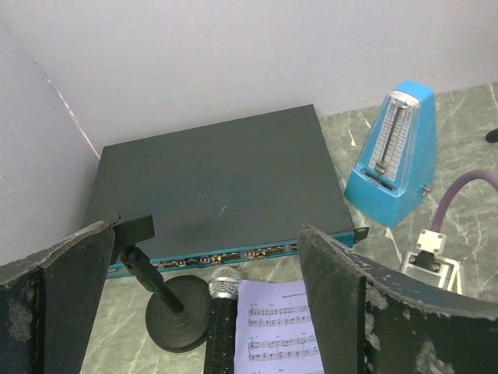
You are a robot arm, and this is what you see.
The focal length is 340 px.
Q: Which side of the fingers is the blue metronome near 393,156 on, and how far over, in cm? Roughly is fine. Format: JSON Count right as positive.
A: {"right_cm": 24}
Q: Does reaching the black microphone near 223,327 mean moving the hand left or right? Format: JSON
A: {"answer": "right"}
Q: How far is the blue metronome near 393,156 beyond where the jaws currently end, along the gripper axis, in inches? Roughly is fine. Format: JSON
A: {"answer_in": 9}
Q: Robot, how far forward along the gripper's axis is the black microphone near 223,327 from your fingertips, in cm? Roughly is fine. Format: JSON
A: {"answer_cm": 5}
